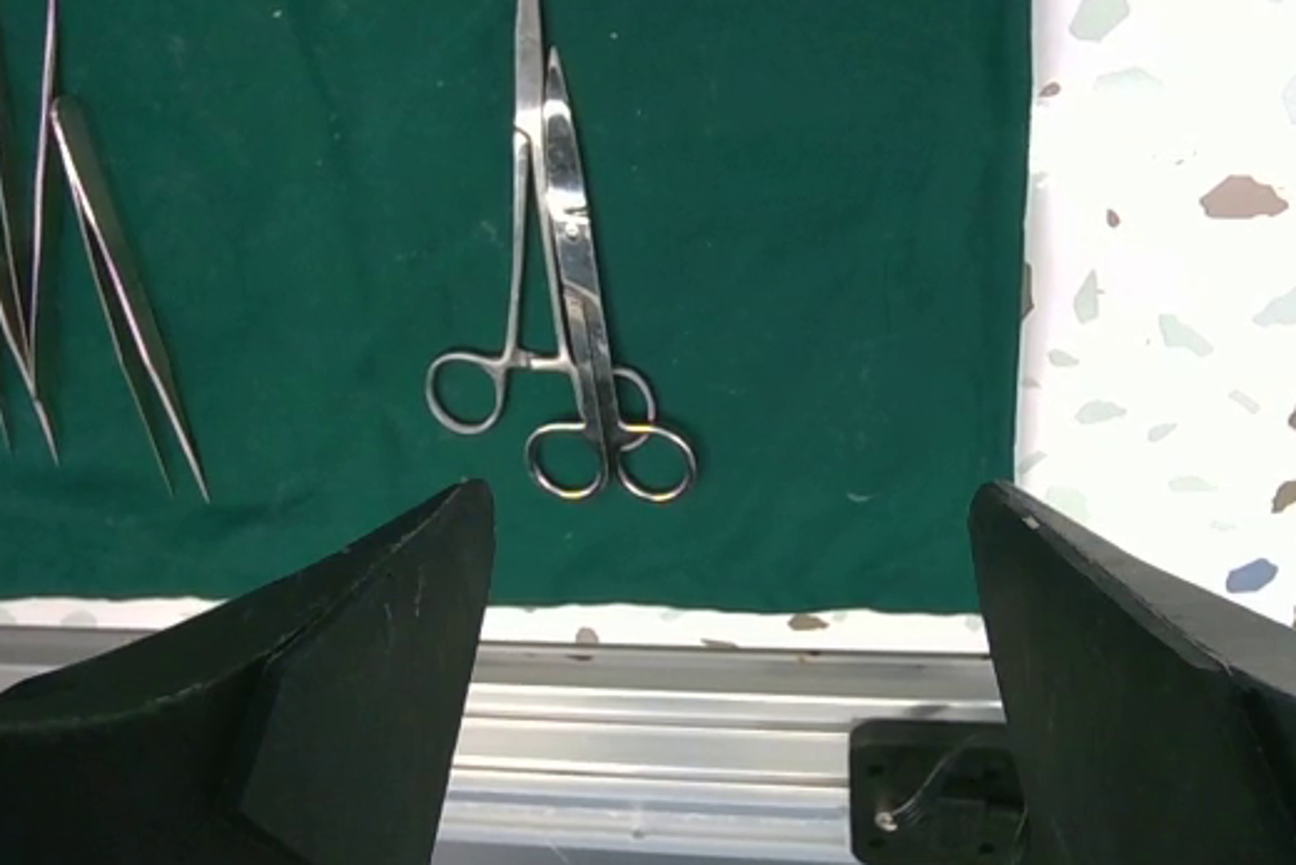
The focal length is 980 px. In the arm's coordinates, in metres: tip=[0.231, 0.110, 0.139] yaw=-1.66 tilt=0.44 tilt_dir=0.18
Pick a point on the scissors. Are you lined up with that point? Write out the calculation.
Scissors: at (547, 155)
Going straight down, the gripper lands at: (795, 245)
Error right in the image ≈ -0.065 m
Error up in the image ≈ 0.023 m
Image right, in the arm's axes = (cos(yaw), sin(yaw)) = (cos(-1.66), sin(-1.66)) = (-0.089, -0.996)
Image up, in the arm's axes = (-sin(yaw), cos(yaw)) = (0.996, -0.089)
Move = error right × image right + error up × image up = -0.065 × (-0.089, -0.996) + 0.023 × (0.996, -0.089) = (0.029, 0.063) m
New position = tip + move = (0.231, 0.110) + (0.029, 0.063) = (0.260, 0.173) m
Length of the move = √(0.029² + 0.063²) = 0.069 m
Lined up (within 0.02 m)? 0.069 ≥ 0.02, so no
